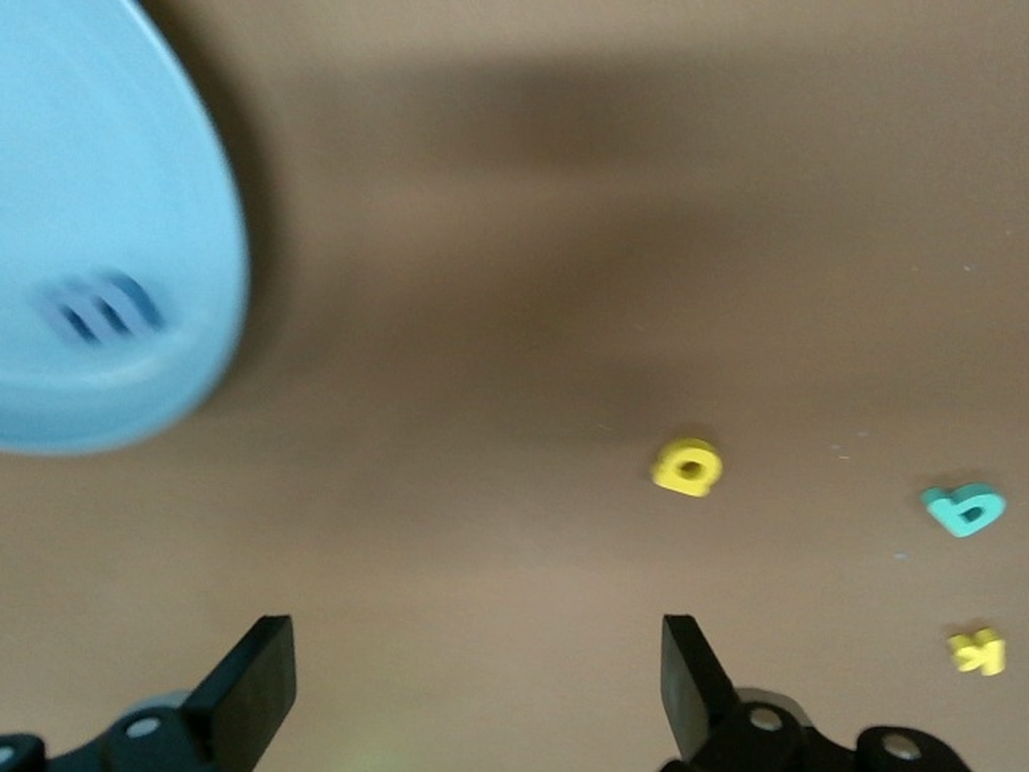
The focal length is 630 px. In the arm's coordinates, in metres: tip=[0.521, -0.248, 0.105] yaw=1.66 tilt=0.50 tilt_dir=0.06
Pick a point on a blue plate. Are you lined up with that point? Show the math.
Blue plate: pixel (145, 145)
Going straight down, the gripper lands at: (496, 390)
Offset right in the picture: about -0.111 m
Offset up in the picture: about 0.099 m
Picture right, in the arm's axes = (cos(yaw), sin(yaw)) = (cos(1.66), sin(1.66)) = (-0.089, 0.996)
Picture up, in the arm's axes = (-sin(yaw), cos(yaw)) = (-0.996, -0.089)
Move = offset right * picture right + offset up * picture up = -0.111 * (-0.089, 0.996) + 0.099 * (-0.996, -0.089) = (-0.089, -0.119) m
New position = tip + move = (0.521, -0.248) + (-0.089, -0.119) = (0.432, -0.367) m
Distance to move = sqrt((-0.089)^2 + (-0.119)^2) = 0.149 m
Lined up (within 0.02 m)? 0.149 >= 0.02, so no
